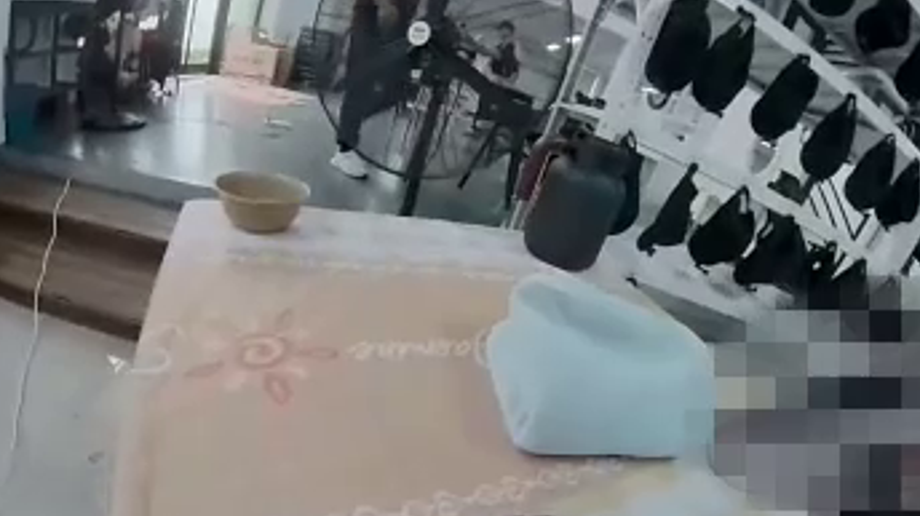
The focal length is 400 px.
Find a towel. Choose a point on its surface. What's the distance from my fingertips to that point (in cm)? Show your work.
Where the fingertips would meet: pixel (547, 502), depth ~ 11.0 cm
Towel: pixel (597, 370), depth ~ 31.2 cm
Ahead = object depth - fingertip depth = 31.2 - 11.0 = 20.2 cm
Right of the fingertips ~ 5.4 cm
Down from the fingertips ~ -1.2 cm
Total distance = sqrt(ahead**2 + right**2 + down**2) = sqrt(20.2**2 + 5.4**2 + (-1.2)**2) = 20.9 cm
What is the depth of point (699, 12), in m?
0.759
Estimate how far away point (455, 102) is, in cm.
108.5
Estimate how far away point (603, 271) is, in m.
0.737
